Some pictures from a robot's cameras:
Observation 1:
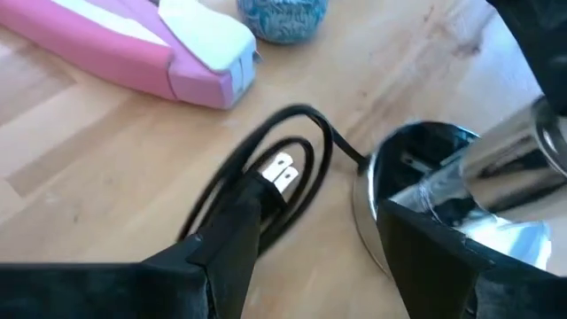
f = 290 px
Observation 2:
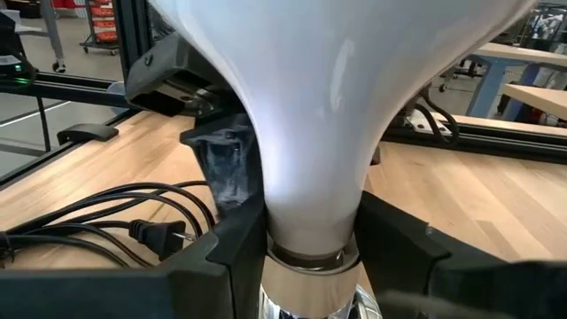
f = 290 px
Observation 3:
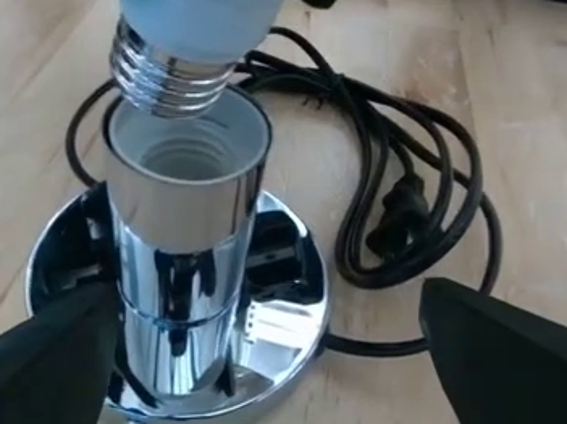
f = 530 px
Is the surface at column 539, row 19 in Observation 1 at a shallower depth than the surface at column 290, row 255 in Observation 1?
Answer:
Yes.
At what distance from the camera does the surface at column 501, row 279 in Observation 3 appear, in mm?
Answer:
215 millimeters.
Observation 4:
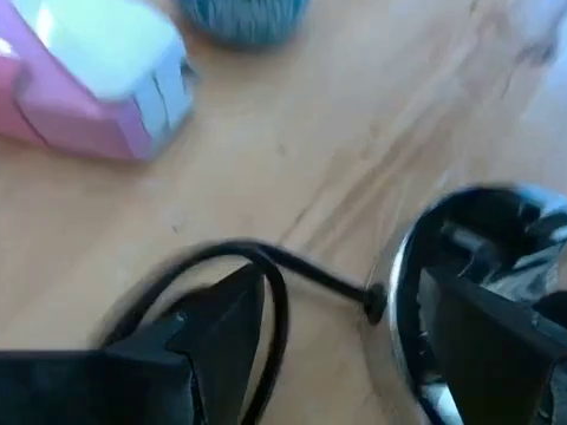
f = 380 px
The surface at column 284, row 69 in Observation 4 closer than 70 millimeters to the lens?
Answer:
No.
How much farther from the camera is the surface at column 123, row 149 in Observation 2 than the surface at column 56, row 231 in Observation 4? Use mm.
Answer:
189 millimeters.
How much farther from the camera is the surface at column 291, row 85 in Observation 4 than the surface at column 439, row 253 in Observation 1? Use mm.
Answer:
92 millimeters.
